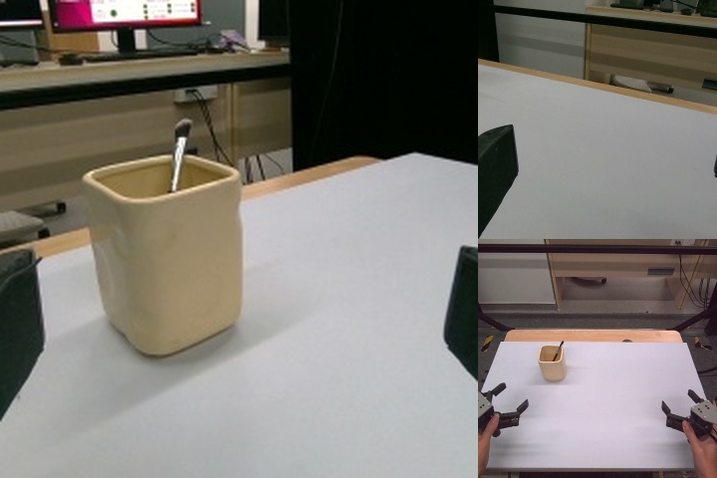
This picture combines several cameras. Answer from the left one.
Before the grasp: does the cup near <167, 251> fit within a 0.04m grip aperture?

no

Tell me how far it is between the cup near <167, 251> and the brush near <177, 152>.

Best guess: 0.090m.

If I'm looking through this camera, how far away is the brush near <177, 152>?

It's roughly 0.304m from the lens.

From the camera, how far is the cup near <167, 251>?

The cup near <167, 251> sits about 0.245m away.

